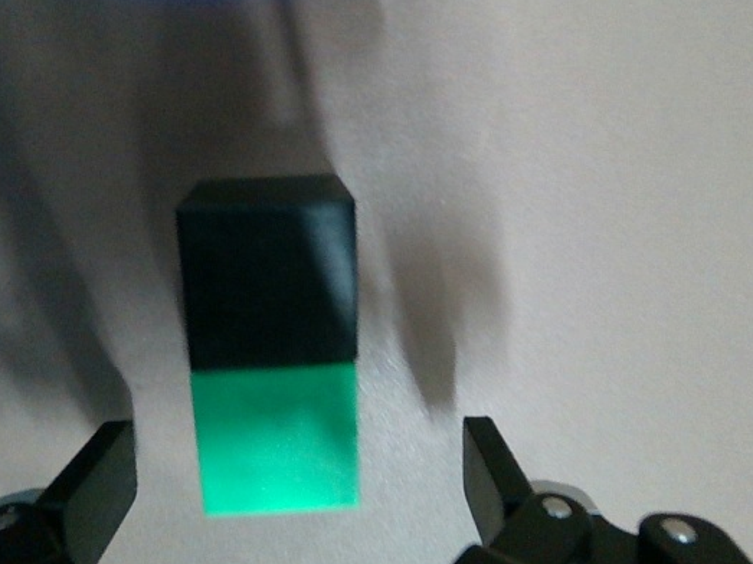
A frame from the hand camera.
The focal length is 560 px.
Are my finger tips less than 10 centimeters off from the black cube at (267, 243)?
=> Yes
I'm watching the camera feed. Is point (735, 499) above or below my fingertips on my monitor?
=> Below
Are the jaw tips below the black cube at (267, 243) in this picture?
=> Yes
